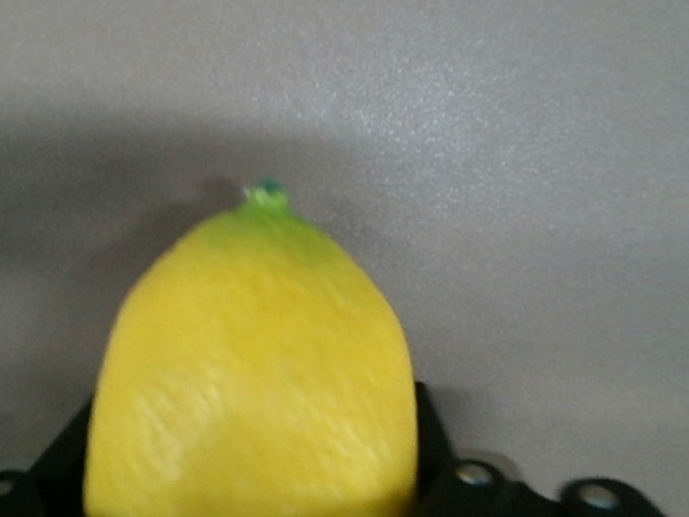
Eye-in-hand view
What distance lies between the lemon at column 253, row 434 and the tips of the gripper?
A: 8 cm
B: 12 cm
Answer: A
